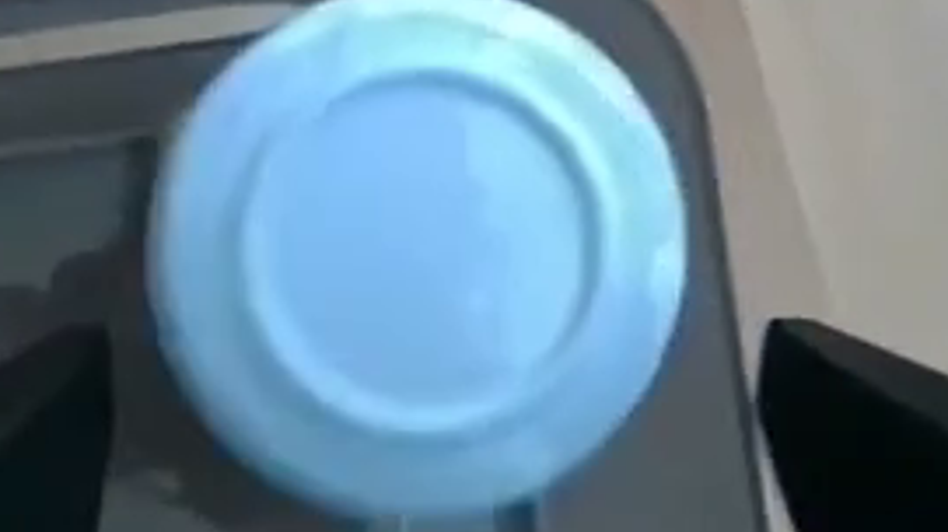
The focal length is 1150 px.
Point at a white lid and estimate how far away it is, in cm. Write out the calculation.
Pixel: (414, 246)
Edge pixels: (152, 248), (683, 248)
Size in pixels = 683 - 152 = 531 px
Actual size: about 4.4 cm
Distance = focal length * actual size / size in pixels = 1150 * 4.4 / 531 = 9.5 cm
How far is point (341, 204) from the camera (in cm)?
9.3
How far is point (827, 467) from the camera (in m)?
0.10
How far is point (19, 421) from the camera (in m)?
0.08
